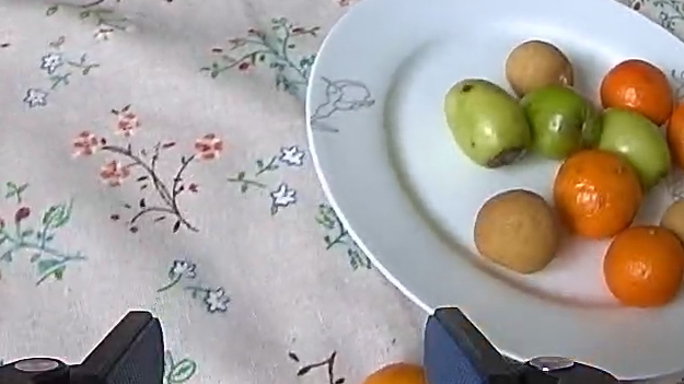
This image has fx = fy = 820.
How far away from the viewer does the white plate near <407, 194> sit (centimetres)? 28.7 centimetres
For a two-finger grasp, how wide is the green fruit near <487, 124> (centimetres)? 2.7 centimetres
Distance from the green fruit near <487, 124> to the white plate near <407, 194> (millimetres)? 38 millimetres
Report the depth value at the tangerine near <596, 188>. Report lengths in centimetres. 27.2 centimetres
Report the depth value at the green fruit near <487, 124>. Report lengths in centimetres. 28.7 centimetres
